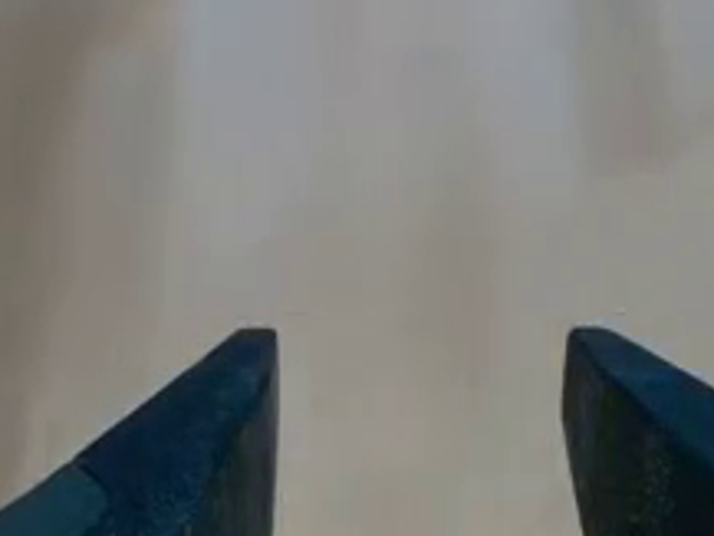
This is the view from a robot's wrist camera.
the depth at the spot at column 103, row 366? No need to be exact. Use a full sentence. The spot at column 103, row 366 has a depth from the camera of 18in.
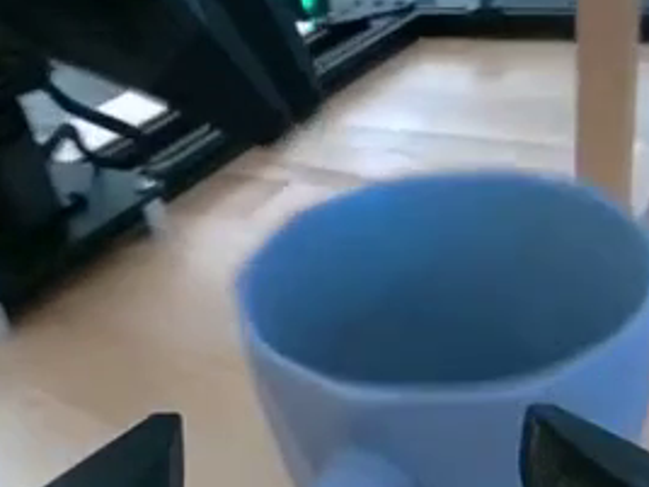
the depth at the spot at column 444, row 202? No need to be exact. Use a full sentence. The spot at column 444, row 202 has a depth from the camera of 8in.
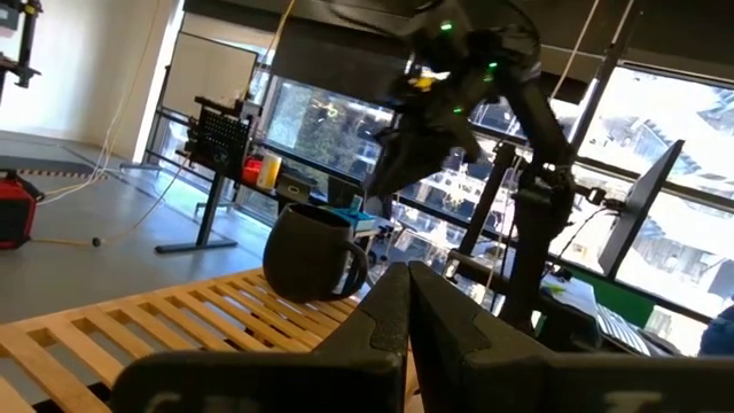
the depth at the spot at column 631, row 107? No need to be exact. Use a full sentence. The spot at column 631, row 107 has a depth from the camera of 117in.
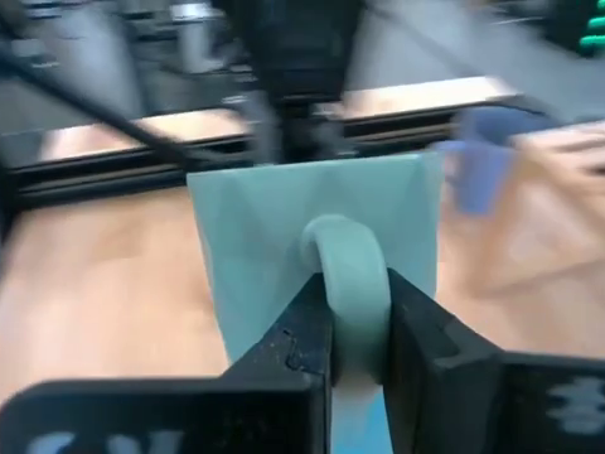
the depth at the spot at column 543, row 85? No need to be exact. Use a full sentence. The spot at column 543, row 85 has a depth from the camera of 100in.
